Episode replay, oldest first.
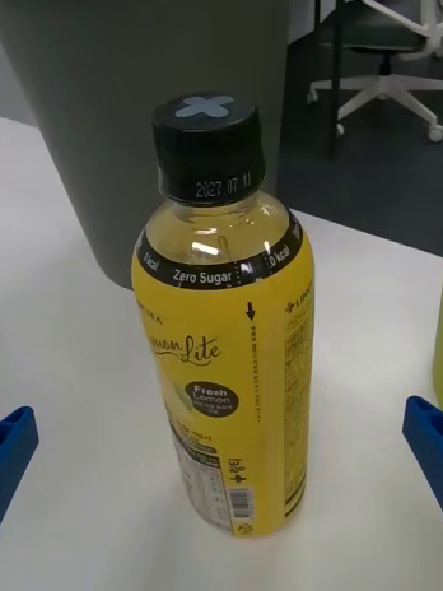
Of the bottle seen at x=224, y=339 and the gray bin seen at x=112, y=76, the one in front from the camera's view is the bottle.
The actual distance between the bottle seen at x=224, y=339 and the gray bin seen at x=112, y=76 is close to 18 cm.
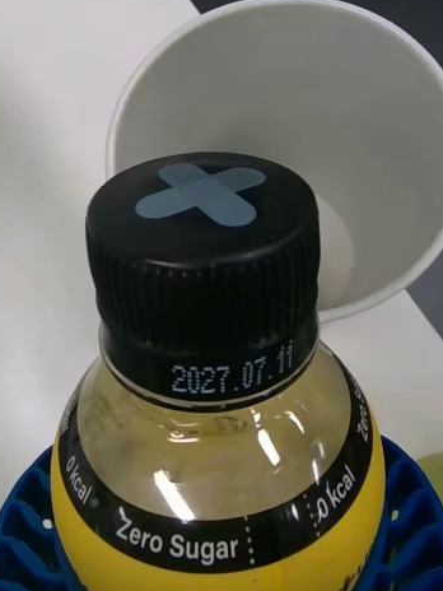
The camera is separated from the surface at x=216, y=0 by 143 cm.
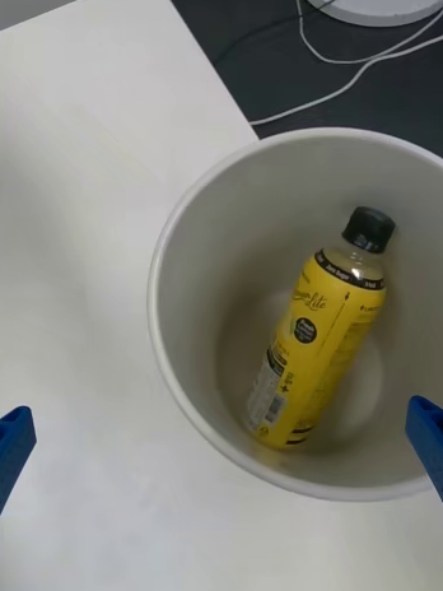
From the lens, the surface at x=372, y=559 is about 43 cm away.
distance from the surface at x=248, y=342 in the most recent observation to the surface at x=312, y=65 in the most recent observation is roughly 128 cm
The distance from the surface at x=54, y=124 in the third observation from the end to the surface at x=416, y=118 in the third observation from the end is 229 cm.
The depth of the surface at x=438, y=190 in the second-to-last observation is 29 cm.
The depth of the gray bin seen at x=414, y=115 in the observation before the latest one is 32 cm.
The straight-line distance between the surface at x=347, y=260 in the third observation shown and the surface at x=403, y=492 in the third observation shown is 16 cm.
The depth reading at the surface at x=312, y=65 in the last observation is 150 cm.
